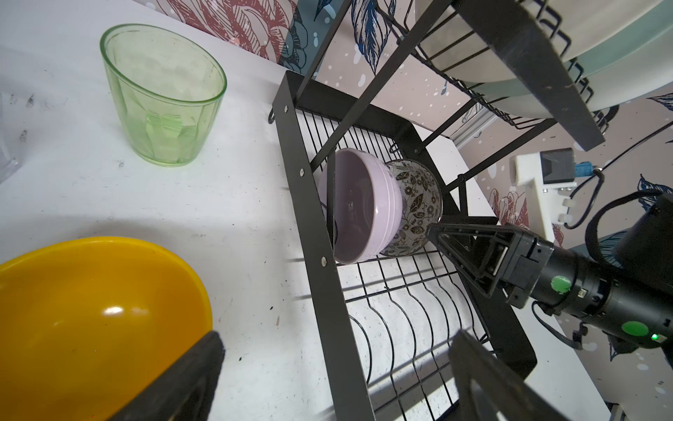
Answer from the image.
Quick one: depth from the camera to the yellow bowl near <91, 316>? 6.2 inches
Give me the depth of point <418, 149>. 18.1 inches
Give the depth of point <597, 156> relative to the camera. 21.9 inches
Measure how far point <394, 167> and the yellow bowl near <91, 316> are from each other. 12.1 inches
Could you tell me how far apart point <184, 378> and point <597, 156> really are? 33.0 inches
